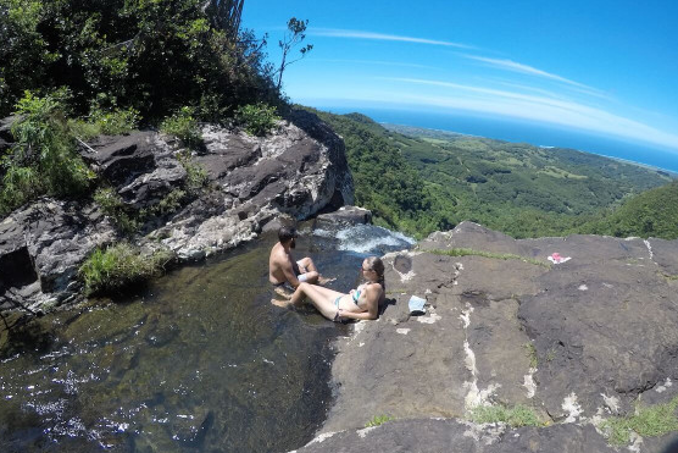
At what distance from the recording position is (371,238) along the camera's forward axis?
43.1ft

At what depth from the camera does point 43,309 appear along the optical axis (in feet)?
25.4

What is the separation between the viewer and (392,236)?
1397cm

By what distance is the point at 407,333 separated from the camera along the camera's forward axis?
689cm

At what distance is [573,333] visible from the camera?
230 inches

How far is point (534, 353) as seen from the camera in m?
6.01

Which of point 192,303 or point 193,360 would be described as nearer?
point 193,360

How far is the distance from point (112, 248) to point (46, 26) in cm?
888

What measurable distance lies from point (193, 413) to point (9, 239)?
21.2 ft

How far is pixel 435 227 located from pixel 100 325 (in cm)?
3690

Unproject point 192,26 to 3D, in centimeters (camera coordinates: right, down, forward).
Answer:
(-591, -803, 1513)

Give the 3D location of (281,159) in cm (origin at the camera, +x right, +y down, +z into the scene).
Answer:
(-229, -265, 1499)

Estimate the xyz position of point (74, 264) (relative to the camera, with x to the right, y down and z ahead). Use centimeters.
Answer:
(-593, 85, 844)

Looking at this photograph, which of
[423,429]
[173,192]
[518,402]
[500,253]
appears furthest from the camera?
[173,192]

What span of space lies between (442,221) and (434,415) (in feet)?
140

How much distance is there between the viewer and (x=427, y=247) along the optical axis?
1004cm

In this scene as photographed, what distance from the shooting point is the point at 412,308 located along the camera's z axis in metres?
7.31

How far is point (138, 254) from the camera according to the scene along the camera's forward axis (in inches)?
370

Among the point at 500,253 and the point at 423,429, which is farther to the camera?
the point at 500,253

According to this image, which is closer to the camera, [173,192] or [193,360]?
[193,360]

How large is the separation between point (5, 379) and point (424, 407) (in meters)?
6.49

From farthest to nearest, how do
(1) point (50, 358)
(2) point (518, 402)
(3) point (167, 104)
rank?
(3) point (167, 104), (1) point (50, 358), (2) point (518, 402)

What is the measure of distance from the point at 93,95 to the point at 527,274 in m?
14.2
